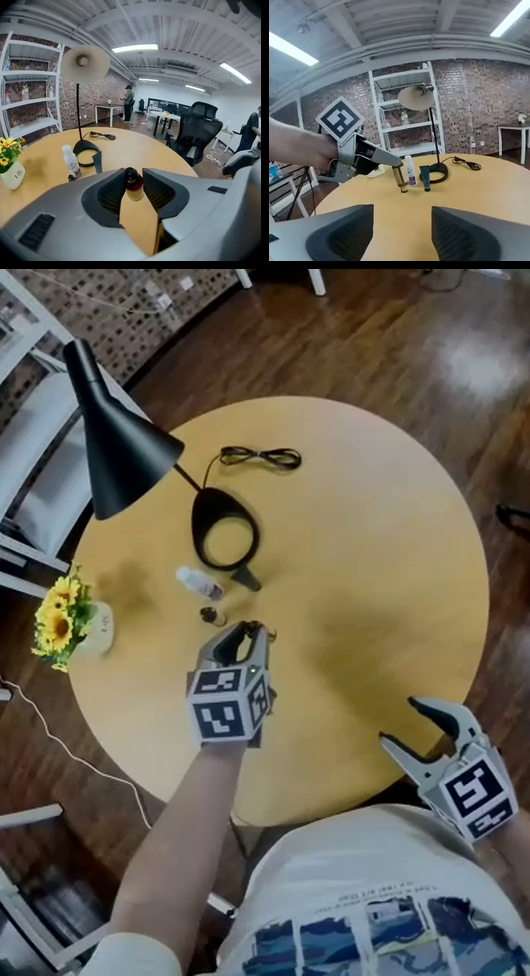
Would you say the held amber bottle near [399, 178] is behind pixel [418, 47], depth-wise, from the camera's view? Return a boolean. False
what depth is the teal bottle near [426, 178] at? The camera is 0.42 m from the teal bottle near [426, 178].
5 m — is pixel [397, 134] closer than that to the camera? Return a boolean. True
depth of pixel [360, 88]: The camera is 2.59 m from pixel [360, 88].
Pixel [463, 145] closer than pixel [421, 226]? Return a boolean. False
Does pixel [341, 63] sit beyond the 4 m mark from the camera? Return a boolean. False
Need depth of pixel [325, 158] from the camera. Roughly 0.21 m from the viewpoint.
